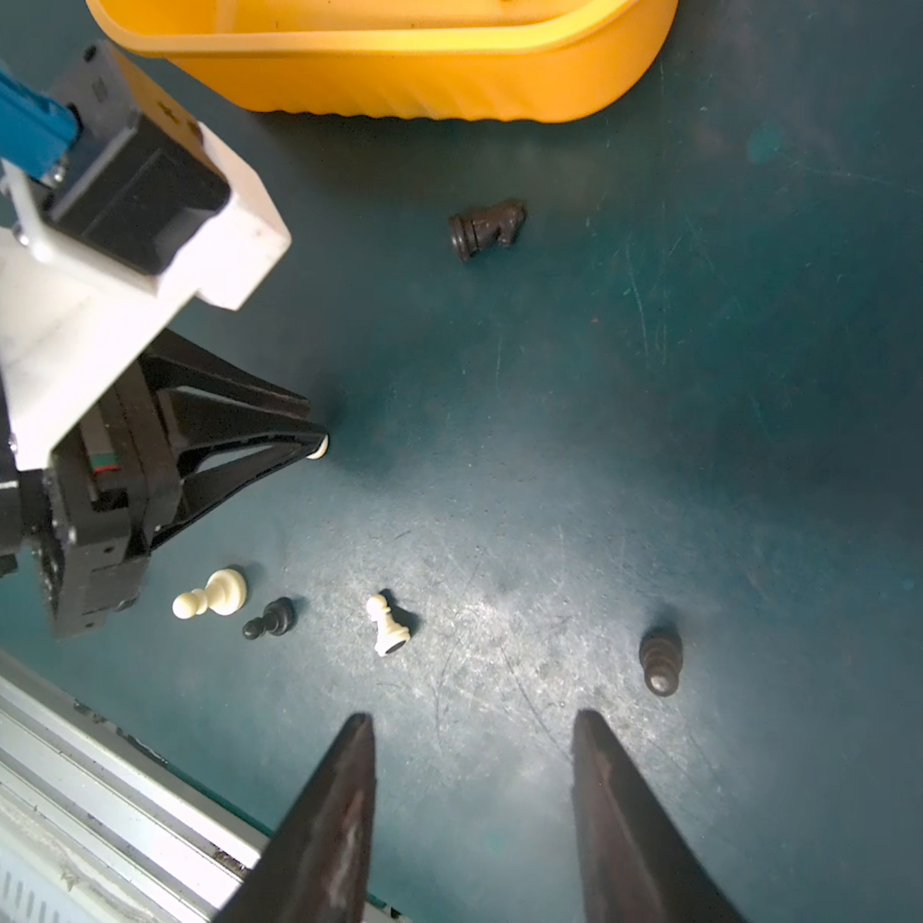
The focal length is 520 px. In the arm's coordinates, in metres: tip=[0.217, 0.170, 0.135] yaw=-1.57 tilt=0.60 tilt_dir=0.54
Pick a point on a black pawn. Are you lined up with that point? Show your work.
Black pawn: at (660, 651)
Going straight down, the gripper lands at: (561, 596)
Error right in the image ≈ 0.038 m
Error up in the image ≈ -0.014 m
Image right, in the arm's axes = (cos(yaw), sin(yaw)) = (cos(-1.57), sin(-1.57)) = (0.001, -1.000)
Image up, in the arm's axes = (-sin(yaw), cos(yaw)) = (1.000, 0.001)
Move = error right × image right + error up × image up = 0.038 × (0.001, -1.000) + (-0.014) × (1.000, 0.001) = (-0.014, -0.038) m
New position = tip + move = (0.217, 0.170) + (-0.014, -0.038) = (0.203, 0.132) m
Distance to move = √((-0.014)² + (-0.038)²) = 0.040 m
Lined up (within 0.02 m)? 0.040 ≥ 0.02, so no
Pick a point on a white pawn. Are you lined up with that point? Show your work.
White pawn: at (224, 594)
Going straight down, the gripper lands at: (561, 596)
Error right in the image ≈ -0.167 m
Error up in the image ≈ -0.009 m
Image right, in the arm's axes = (cos(yaw), sin(yaw)) = (cos(-1.57), sin(-1.57)) = (0.001, -1.000)
Image up, in the arm's axes = (-sin(yaw), cos(yaw)) = (1.000, 0.001)
Move = error right × image right + error up × image up = -0.167 × (0.001, -1.000) + (-0.009) × (1.000, 0.001) = (-0.009, 0.167) m
New position = tip + move = (0.217, 0.170) + (-0.009, 0.167) = (0.208, 0.337) m
Distance to move = √((-0.009)² + 0.167²) = 0.167 m
Lined up (within 0.02 m)? 0.167 ≥ 0.02, so no
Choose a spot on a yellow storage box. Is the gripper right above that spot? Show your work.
Yellow storage box: at (414, 59)
Going straight down, the gripper lands at: (561, 596)
Error right in the image ≈ -0.039 m
Error up in the image ≈ 0.177 m
Image right, in the arm's axes = (cos(yaw), sin(yaw)) = (cos(-1.57), sin(-1.57)) = (0.001, -1.000)
Image up, in the arm's axes = (-sin(yaw), cos(yaw)) = (1.000, 0.001)
Move = error right × image right + error up × image up = -0.039 × (0.001, -1.000) + 0.177 × (1.000, 0.001) = (0.177, 0.039) m
New position = tip + move = (0.217, 0.170) + (0.177, 0.039) = (0.394, 0.209) m
Distance to move = √(0.177² + 0.039²) = 0.181 m
Lined up (within 0.02 m)? 0.181 ≥ 0.02, so no
